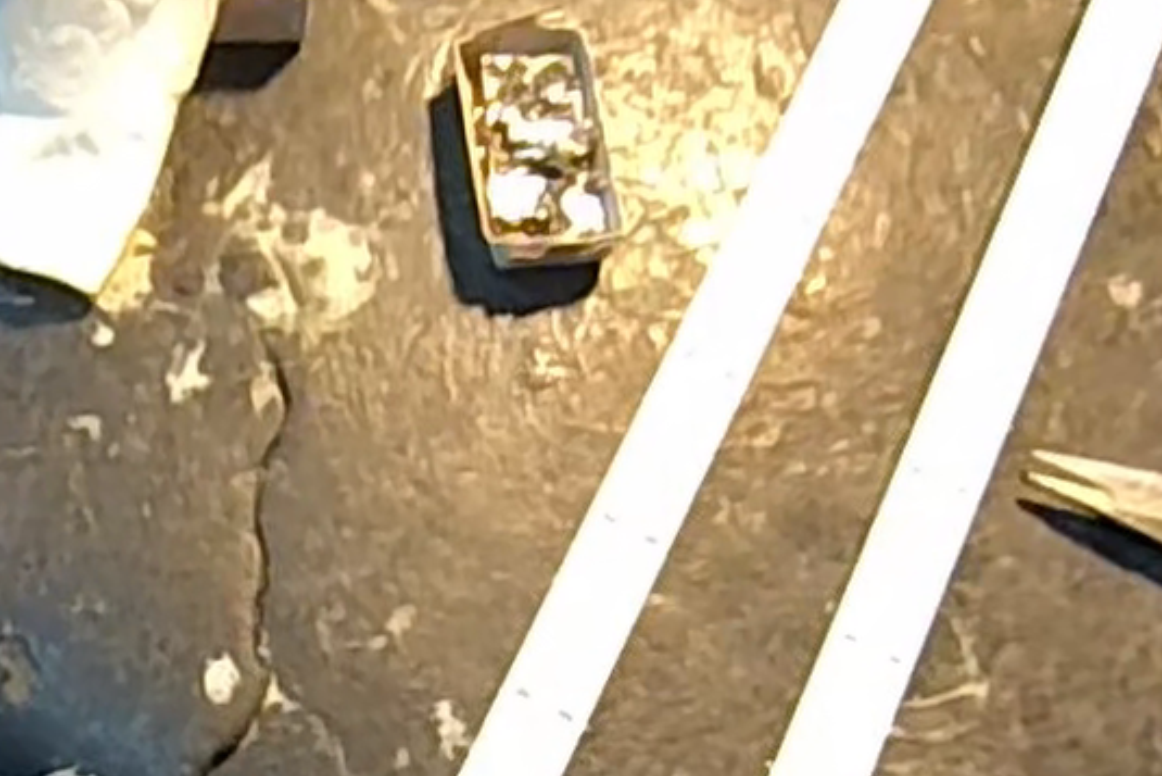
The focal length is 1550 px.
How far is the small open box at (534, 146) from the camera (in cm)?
29.3
